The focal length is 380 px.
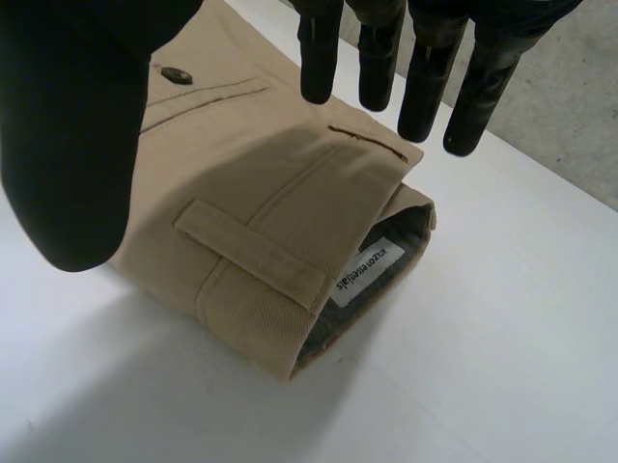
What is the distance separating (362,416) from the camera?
156mm

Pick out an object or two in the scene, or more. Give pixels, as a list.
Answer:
- waistband [262, 255]

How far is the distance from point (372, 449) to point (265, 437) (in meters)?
0.04

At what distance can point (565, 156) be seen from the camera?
560 millimetres

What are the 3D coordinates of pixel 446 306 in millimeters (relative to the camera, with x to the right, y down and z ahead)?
(83, 46, 223)

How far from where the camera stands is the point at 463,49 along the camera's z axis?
0.57m

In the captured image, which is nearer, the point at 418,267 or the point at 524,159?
the point at 418,267

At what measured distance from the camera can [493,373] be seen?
202mm

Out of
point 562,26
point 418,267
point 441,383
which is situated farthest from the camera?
point 562,26

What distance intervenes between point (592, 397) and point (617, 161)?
1.503ft

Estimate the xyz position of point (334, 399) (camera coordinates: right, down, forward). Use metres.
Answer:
(0.012, 0.071, 0.156)

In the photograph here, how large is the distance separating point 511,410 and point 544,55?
0.53 metres

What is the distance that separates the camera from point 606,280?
34.4cm

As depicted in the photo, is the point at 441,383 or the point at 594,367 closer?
the point at 441,383

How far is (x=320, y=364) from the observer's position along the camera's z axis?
0.16 metres

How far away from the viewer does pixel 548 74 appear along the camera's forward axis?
0.53 metres

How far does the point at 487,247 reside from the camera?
0.29 metres

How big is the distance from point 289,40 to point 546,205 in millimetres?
385
